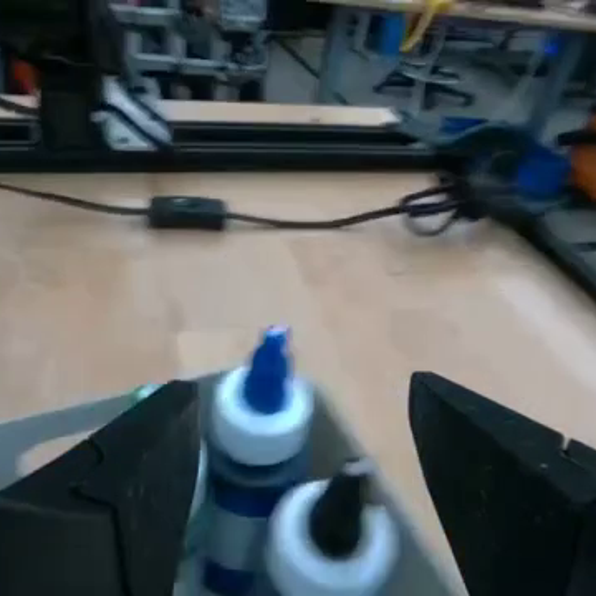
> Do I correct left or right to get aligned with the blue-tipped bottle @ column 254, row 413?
left
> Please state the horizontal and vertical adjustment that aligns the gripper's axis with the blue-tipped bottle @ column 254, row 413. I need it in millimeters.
left 11 mm and down 23 mm
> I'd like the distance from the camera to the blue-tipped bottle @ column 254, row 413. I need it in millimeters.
145 mm
